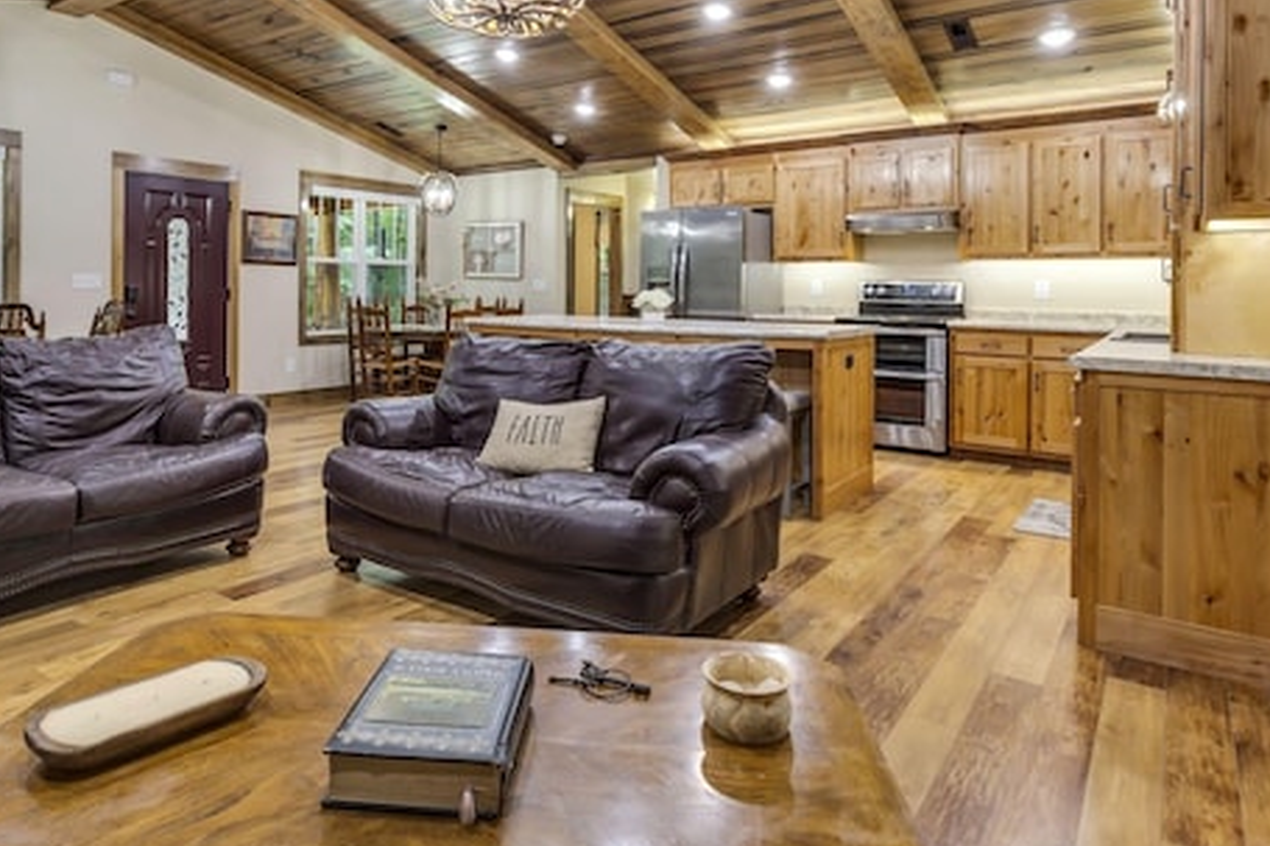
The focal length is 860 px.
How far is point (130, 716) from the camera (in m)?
1.32
